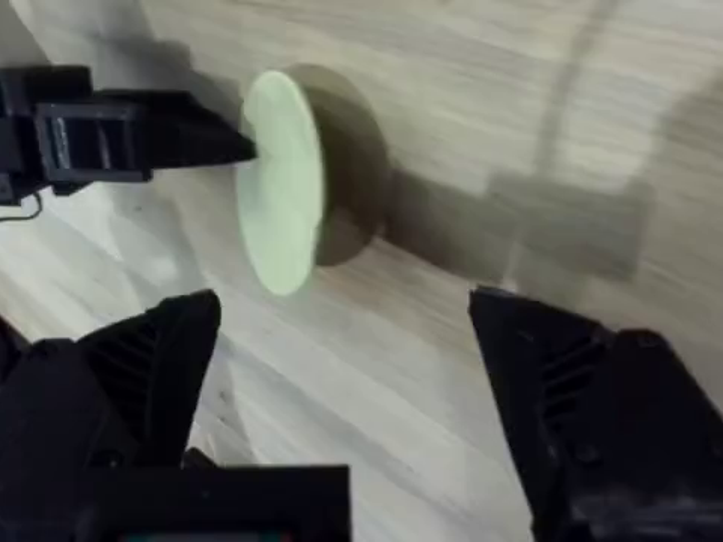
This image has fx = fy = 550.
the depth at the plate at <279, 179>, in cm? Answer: 29.7
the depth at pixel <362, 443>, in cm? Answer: 36.2
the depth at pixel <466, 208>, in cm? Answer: 25.8
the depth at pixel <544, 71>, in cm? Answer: 21.8
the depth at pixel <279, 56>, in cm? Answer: 29.0
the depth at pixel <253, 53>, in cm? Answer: 29.9
